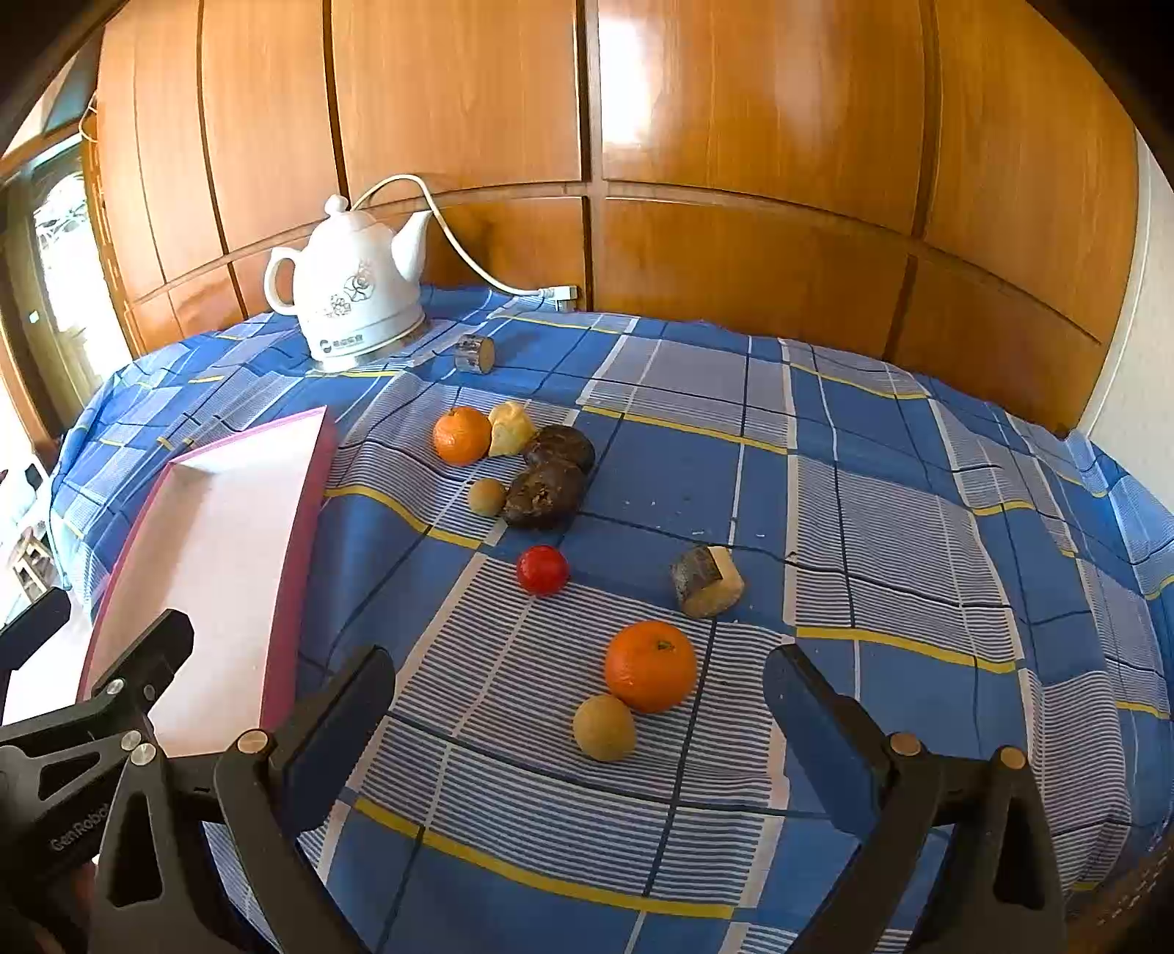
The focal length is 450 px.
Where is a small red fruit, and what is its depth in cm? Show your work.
Pixel: (541, 569)
Opposite edges: (516, 570), (569, 570)
Size in the image = 569 - 516 = 53 px
True size ~ 2.7 cm
Depth = focal length * true size / size in the image = 450 * 2.7 / 53 = 22.9 cm
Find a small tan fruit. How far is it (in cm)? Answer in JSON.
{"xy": [604, 727], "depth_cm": 16.1}
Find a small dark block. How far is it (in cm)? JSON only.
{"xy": [474, 353], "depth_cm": 37.6}
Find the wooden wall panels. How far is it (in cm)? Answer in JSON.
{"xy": [734, 147], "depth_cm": 34.1}
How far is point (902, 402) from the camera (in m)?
0.369
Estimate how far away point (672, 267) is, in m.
0.468
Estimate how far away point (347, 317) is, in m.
0.400
